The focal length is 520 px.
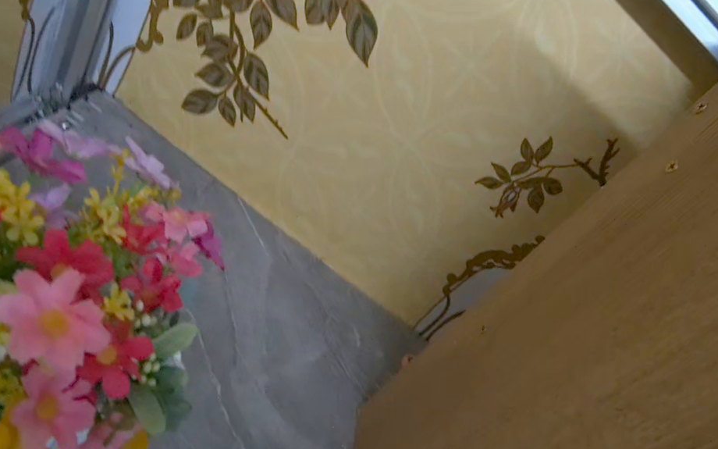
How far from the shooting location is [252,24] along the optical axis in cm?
53.4

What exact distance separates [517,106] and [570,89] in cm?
4.8

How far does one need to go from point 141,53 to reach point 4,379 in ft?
1.52

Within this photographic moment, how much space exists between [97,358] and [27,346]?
0.101 ft

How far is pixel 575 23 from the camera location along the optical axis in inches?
19.29

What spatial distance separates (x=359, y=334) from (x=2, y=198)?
416 mm

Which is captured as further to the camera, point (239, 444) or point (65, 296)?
point (239, 444)

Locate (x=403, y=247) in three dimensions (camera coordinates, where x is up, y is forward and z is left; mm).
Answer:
(-29, 613, -51)

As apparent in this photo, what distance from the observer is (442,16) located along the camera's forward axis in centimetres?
50.4

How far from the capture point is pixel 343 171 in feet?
1.92

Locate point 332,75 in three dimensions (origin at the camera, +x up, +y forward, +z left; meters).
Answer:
(0.134, 0.542, 0.026)

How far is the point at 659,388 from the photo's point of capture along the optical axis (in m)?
0.23

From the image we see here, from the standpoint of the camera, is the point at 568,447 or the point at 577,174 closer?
the point at 568,447

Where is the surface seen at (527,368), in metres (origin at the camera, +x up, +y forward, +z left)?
(-0.084, 0.317, -0.104)

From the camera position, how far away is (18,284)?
162 mm

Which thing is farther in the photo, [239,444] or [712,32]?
[712,32]

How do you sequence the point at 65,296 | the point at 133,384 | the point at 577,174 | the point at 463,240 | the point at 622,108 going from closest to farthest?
the point at 65,296
the point at 133,384
the point at 622,108
the point at 577,174
the point at 463,240

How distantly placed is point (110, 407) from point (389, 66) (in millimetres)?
411

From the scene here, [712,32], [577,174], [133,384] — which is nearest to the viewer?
[133,384]

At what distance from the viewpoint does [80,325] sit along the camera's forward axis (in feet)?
0.55

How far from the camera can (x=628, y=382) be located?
24.9 cm

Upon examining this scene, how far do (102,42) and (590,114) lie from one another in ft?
1.61

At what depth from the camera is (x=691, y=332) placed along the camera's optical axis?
235mm
